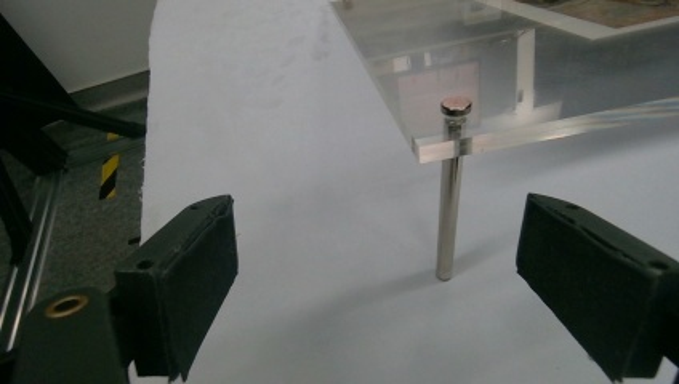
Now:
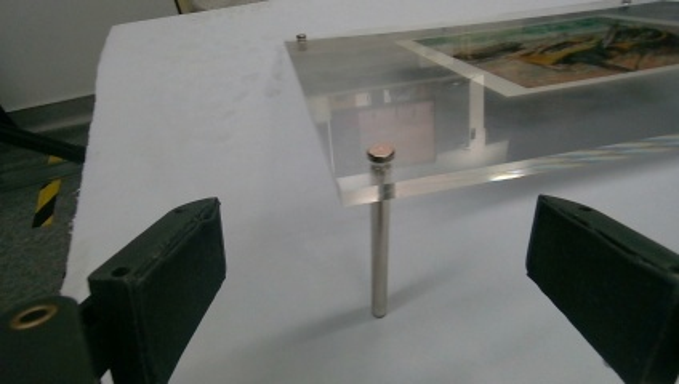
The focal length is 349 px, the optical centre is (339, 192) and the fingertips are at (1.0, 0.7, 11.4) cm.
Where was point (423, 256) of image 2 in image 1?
[488, 219]
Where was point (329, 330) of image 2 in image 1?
[392, 292]
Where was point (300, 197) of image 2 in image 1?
[356, 161]
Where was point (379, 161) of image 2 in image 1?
[454, 115]
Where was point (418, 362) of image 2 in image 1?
[487, 325]
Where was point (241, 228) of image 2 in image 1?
[298, 192]
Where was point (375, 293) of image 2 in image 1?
[441, 256]
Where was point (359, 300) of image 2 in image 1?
[423, 263]
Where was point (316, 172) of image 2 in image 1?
[370, 134]
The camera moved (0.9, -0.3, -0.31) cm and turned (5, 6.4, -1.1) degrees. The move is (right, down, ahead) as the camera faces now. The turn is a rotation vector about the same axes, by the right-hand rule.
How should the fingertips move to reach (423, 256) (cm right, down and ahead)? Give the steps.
Match in image 1: (488, 219)
Lens distortion: small
With the camera's turn undone = (488, 219) rotated by (-5, -6.4, 1.1) degrees = (444, 251)
Disparity in x = 444 - 423 = 21 px
Pixels from centre = 444 - 339 = 105 px
Depth = (focal length * move right - pixels from centre * move ahead) / disparity = (349 * 0.9 - 105 * (-0.31)) / 21 = (314.1 - (-32.55)) / 21 = 346.65 / 21 = 16.5 cm
Right of the camera = (x - centre x) * depth / focal length = (423 - 339) * 16.5 / 349 = 4.0 cm
Down from the camera = (y - centre y) * depth / focal length = (256 - 192) * 16.5 / 349 = 3.0 cm
Offset = (right, down, depth) - fingertips = (4.0, 3.0, 16.5) - (1.0, 0.7, 11.4) = (3.0, 2.3, 5.1) cm
Between the fingers? no
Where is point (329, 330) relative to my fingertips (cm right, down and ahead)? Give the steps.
Match in image 1: (392, 292)
Lens distortion: small
With the camera's turn undone = (392, 292) rotated by (-5, -6.4, 1.1) degrees = (351, 325)
Disparity in x = 351 - 329 = 22 px
Pixels from centre = 351 - 339 = 12 px
Depth = (focal length * move right - pixels from centre * move ahead) / disparity = (349 * 0.9 - 12 * (-0.31)) / 22 = (314.1 - (-3.72)) / 22 = 317.82 / 22 = 14.4 cm
Right of the camera = (x - centre x) * depth / focal length = (329 - 339) * 14.4 / 349 = -0.4 cm
Down from the camera = (y - centre y) * depth / focal length = (330 - 192) * 14.4 / 349 = 5.7 cm
Offset = (right, down, depth) - fingertips = (-0.4, 5.7, 14.4) - (1.0, 0.7, 11.4) = (-1.4, 5.0, 3.0) cm
Between the fingers? no
